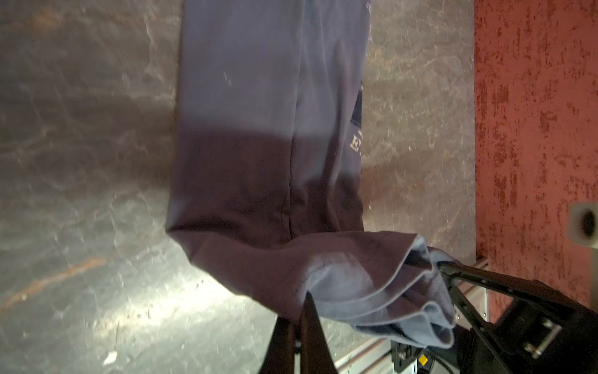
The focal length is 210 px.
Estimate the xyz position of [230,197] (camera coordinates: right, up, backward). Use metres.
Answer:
(-0.068, -0.012, -0.214)

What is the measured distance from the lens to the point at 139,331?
7.19 inches

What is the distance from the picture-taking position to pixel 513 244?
518 mm

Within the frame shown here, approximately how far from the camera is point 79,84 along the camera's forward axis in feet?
0.525

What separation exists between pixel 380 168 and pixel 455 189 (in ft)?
0.842

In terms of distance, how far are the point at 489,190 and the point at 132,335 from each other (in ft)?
2.469

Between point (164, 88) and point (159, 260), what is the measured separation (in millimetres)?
145

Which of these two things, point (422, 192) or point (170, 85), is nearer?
point (170, 85)

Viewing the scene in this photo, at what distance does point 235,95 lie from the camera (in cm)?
21.8

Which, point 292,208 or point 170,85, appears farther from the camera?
point 292,208

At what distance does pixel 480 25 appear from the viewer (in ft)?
1.775

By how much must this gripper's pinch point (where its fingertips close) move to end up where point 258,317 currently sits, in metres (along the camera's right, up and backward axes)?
(-0.044, -0.089, -0.144)

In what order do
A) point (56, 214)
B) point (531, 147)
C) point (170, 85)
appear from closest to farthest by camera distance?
point (56, 214) → point (170, 85) → point (531, 147)

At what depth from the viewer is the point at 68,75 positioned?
0.515ft

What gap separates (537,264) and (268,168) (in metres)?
0.667

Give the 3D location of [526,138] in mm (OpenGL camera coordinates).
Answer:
(530, 100, -484)

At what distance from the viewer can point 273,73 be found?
23.7 cm

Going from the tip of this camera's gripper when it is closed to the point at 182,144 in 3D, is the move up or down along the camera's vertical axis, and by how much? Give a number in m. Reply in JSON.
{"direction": "up", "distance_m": 0.086}

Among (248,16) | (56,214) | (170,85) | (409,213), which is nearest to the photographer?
(56,214)

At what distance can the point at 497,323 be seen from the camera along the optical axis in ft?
0.581

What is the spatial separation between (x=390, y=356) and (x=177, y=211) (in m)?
0.404

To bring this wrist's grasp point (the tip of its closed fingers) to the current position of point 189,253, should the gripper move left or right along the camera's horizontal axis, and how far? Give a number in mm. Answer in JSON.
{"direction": "left", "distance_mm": 96}

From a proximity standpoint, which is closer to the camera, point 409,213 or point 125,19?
point 125,19

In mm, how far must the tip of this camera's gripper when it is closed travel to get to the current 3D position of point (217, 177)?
151

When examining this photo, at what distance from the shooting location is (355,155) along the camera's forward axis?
1.006 ft

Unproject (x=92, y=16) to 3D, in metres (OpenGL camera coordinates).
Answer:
(-0.159, 0.123, -0.163)

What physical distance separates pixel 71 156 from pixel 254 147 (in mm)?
143
